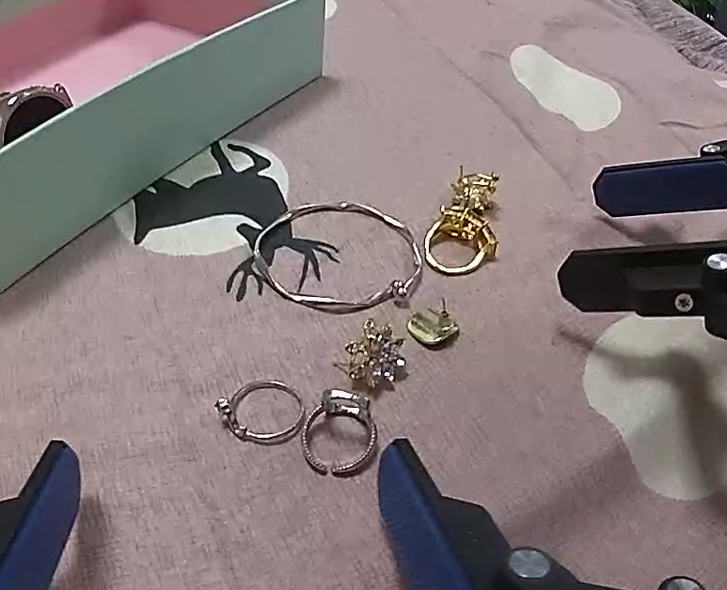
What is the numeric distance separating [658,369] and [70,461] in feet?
0.523

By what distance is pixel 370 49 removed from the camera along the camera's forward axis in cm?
30.2

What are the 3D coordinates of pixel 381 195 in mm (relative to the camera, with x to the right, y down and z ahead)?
(7, -37, 214)

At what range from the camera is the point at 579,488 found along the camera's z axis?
132 mm

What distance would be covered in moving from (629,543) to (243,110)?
21.7 cm

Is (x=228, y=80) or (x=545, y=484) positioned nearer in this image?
(x=545, y=484)

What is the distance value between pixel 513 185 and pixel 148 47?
216 mm

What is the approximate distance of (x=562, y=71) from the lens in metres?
0.297

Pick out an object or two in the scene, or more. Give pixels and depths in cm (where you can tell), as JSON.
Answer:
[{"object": "mint box", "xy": [134, 144], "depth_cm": 19.2}, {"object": "gold ring", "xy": [459, 247]}, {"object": "watch", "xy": [3, 130]}, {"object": "silver bangle", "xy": [337, 268]}]

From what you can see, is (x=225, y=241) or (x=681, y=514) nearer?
(x=681, y=514)

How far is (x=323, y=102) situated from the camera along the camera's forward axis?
0.856 feet

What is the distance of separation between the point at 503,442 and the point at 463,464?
0.51 inches

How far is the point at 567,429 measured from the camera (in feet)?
0.477

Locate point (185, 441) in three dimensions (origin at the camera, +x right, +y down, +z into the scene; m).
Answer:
(-0.044, 0.037, 0.137)

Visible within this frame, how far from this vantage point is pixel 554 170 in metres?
0.234

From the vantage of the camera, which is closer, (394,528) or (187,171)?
(394,528)

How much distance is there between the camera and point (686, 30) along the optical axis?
19.99 inches

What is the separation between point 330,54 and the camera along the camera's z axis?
296 mm
